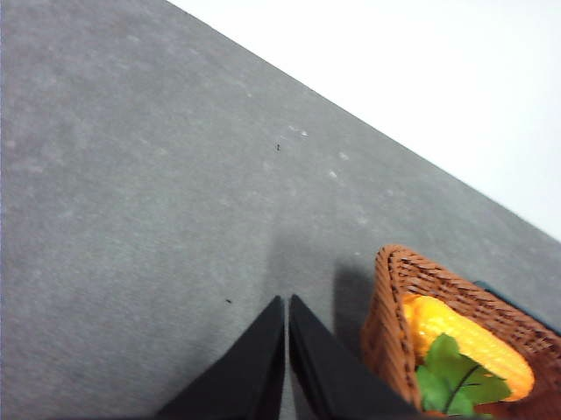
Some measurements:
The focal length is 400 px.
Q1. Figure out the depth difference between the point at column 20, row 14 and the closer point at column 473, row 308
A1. Close to 65mm.

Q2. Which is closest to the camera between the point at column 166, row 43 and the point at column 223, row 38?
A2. The point at column 166, row 43 sits closer.

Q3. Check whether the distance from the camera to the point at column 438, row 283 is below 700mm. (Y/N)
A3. Y

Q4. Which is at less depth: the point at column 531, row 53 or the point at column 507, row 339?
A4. the point at column 507, row 339

